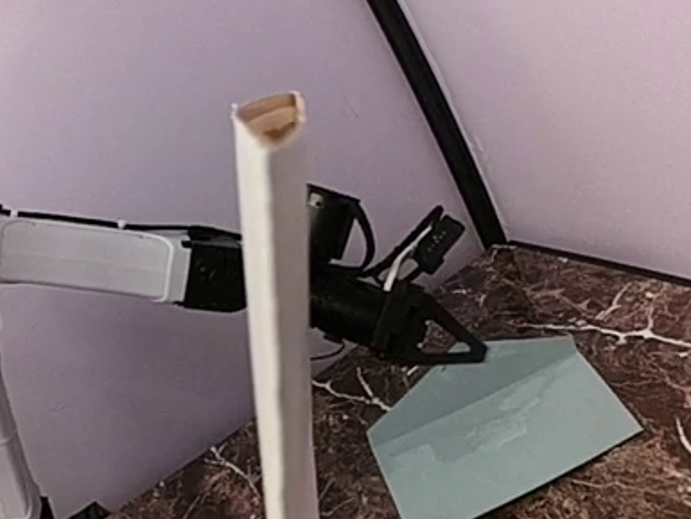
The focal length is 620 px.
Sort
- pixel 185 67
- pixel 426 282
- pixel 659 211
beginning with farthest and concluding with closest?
pixel 426 282 > pixel 185 67 > pixel 659 211

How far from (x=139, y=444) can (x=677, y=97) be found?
30.25 inches

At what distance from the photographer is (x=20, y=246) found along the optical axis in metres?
0.451

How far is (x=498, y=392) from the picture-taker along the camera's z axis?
609mm

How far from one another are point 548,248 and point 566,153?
16.1 cm

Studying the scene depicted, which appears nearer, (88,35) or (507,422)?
(507,422)

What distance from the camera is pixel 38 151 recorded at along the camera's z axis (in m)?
0.677

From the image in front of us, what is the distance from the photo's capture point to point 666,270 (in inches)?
26.37

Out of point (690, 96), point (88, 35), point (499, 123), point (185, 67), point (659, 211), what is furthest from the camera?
point (499, 123)

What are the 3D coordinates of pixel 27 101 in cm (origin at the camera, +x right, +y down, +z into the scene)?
(-38.0, -19.8, 66.2)

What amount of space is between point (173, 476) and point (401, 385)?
1.056 feet

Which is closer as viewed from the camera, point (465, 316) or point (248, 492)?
point (248, 492)

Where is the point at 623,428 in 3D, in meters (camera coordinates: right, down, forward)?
(0.244, 0.141, 0.484)

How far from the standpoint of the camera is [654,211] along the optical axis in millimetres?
642

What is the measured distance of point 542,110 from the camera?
717 mm

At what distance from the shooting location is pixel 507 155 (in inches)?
32.97

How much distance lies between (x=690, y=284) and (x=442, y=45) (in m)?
0.451

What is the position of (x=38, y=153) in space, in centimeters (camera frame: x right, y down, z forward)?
(-37.0, -13.4, 67.7)

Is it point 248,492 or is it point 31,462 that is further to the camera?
point 31,462

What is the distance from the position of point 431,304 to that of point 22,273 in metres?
0.350

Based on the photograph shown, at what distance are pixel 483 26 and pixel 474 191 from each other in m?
0.284

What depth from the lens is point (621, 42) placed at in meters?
0.553

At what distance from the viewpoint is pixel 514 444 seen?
534 mm
